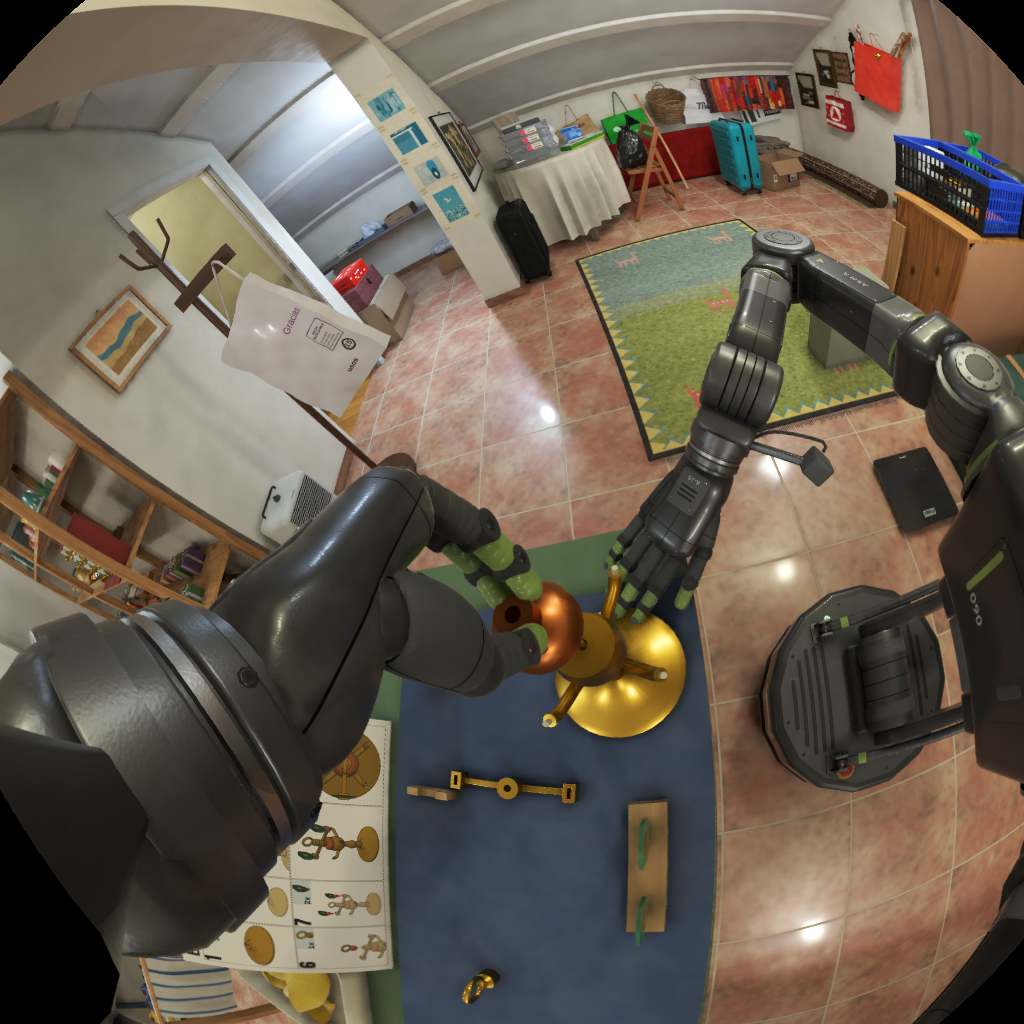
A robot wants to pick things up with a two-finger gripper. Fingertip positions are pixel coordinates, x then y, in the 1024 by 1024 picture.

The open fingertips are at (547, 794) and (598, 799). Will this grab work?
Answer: Yes

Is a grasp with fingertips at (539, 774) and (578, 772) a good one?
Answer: No

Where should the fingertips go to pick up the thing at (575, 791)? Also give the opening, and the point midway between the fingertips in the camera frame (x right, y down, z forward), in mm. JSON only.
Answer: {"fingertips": [[557, 789], [589, 792]], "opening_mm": 36, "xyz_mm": [66, 304, 361]}

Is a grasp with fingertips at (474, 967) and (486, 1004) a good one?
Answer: Yes

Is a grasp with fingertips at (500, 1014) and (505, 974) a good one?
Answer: No

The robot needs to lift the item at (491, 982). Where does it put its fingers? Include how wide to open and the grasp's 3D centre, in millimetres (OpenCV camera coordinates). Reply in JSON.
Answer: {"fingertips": [[477, 1007], [480, 963]], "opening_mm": 83, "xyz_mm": [-38, 551, 225]}

